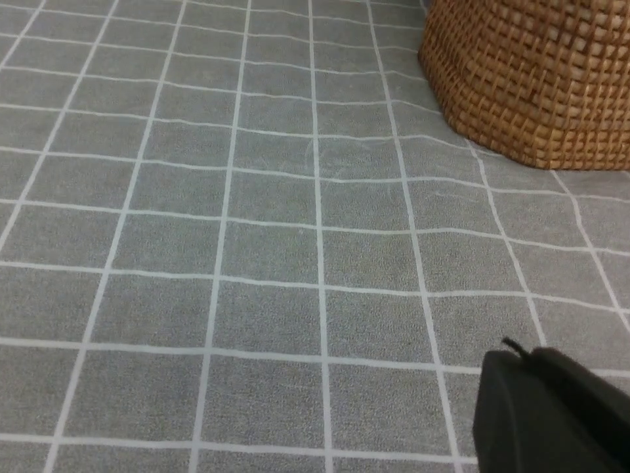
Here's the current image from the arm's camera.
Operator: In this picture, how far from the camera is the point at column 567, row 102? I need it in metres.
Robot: The depth is 0.335 m.
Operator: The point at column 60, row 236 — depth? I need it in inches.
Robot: I'd estimate 10.2 in.
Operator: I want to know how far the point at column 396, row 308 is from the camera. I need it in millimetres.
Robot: It's about 263 mm away.
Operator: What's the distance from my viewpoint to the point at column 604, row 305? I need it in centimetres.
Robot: Close to 28.7 cm.
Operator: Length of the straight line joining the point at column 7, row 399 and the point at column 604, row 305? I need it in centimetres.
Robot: approx 25.8 cm
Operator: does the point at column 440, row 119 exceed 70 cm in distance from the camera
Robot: No.
